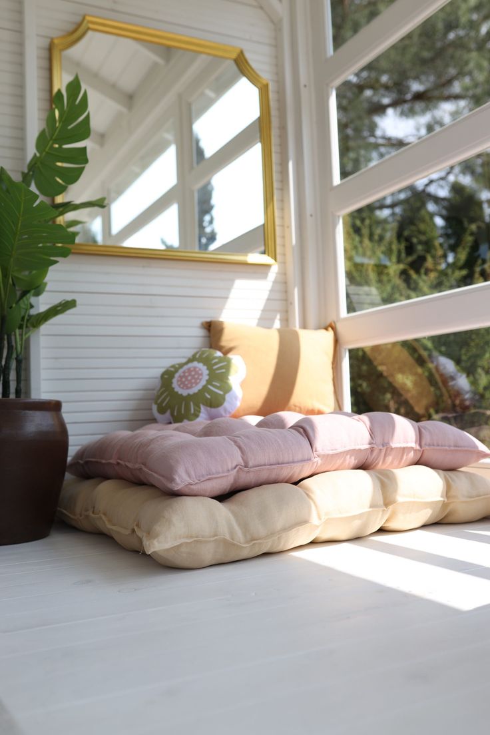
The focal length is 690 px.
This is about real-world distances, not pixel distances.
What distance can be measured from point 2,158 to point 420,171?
5.68 ft

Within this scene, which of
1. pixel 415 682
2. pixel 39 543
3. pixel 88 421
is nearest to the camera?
pixel 415 682

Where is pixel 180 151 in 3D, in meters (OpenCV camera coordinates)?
(-0.30, -1.01, 3.22)

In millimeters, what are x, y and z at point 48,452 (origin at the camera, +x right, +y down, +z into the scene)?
(-608, 263, 2146)

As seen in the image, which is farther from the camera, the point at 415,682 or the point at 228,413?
the point at 228,413

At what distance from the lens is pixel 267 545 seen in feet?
5.61

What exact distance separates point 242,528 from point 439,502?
66cm

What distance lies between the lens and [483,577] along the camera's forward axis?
144 cm

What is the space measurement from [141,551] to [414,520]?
0.78 meters

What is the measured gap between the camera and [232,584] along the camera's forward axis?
4.87ft

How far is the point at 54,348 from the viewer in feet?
9.66

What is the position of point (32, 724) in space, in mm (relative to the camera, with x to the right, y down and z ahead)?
(-259, 435, 845)

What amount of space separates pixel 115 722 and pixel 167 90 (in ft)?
9.61

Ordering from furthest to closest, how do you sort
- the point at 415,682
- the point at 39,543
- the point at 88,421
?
the point at 88,421, the point at 39,543, the point at 415,682

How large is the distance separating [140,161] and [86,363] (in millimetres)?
954

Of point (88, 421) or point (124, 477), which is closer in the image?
point (124, 477)

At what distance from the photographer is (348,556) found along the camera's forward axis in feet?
5.59

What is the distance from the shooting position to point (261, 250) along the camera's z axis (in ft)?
11.1

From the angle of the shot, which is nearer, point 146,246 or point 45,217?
point 45,217

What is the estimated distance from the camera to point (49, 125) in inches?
98.0

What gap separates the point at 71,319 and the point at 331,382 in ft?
3.86

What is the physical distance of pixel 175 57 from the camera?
3258mm

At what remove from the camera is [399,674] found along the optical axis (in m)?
0.95
